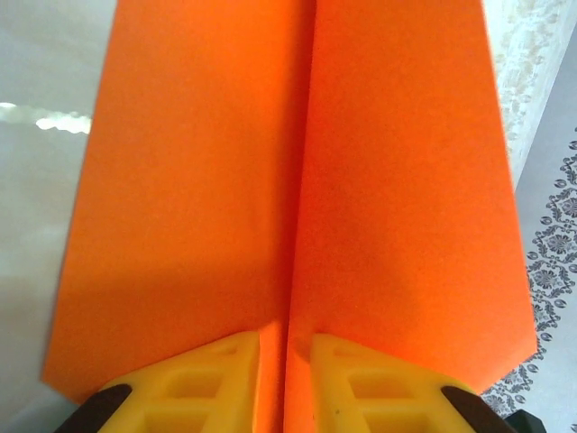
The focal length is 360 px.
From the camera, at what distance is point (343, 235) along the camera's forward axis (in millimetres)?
89

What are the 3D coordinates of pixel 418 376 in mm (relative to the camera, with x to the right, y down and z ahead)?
(26, 30, 67)

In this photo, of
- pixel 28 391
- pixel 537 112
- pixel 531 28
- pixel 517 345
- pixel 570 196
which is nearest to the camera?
pixel 28 391

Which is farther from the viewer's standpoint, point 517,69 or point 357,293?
point 517,69

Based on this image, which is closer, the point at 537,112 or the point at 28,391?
the point at 28,391

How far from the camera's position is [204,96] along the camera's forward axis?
0.063 metres

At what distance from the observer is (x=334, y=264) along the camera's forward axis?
90 mm

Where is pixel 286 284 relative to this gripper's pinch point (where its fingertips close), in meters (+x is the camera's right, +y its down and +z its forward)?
(0.000, -0.017, 0.000)

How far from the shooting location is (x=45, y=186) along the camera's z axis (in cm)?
4.9

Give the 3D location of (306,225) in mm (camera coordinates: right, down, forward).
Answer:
(6, 2, 93)

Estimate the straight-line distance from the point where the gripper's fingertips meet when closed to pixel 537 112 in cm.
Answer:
46.2

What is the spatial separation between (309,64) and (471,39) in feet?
0.115

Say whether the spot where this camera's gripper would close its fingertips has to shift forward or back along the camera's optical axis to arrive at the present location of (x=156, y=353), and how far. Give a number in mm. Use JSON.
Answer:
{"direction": "back", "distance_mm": 26}

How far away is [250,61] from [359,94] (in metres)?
0.028

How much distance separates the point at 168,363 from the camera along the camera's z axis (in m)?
0.072

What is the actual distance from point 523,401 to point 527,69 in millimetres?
555

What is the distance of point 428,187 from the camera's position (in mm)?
81

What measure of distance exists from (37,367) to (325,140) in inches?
2.87

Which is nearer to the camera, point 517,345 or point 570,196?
point 517,345

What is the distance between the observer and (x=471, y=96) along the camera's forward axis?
0.076 m

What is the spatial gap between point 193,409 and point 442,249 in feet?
0.200

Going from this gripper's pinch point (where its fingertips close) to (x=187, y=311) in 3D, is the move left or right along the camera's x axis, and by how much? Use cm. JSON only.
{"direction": "left", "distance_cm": 2.0}

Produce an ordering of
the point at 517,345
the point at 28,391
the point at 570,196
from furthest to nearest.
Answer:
the point at 570,196 → the point at 517,345 → the point at 28,391

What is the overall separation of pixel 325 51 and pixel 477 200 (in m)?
0.049

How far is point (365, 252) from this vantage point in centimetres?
8.7

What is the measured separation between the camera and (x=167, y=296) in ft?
0.218

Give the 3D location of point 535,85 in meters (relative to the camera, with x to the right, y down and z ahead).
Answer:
(0.248, -0.132, 0.343)
